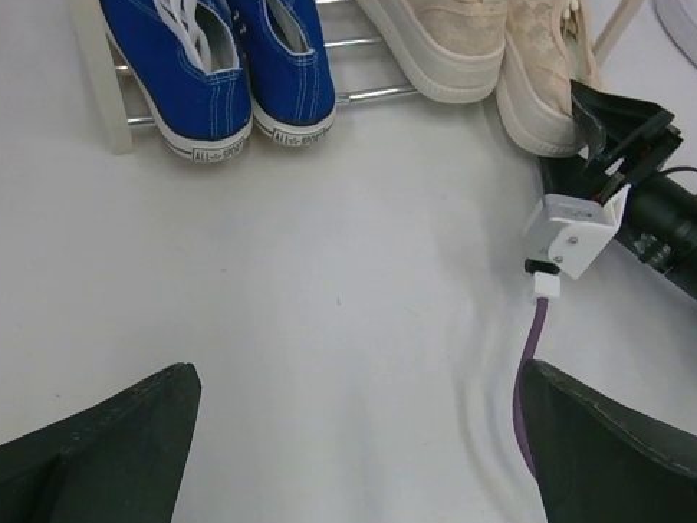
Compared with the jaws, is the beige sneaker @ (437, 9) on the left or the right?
The answer is right.
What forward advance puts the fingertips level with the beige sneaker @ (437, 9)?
Roughly 36.8 cm.
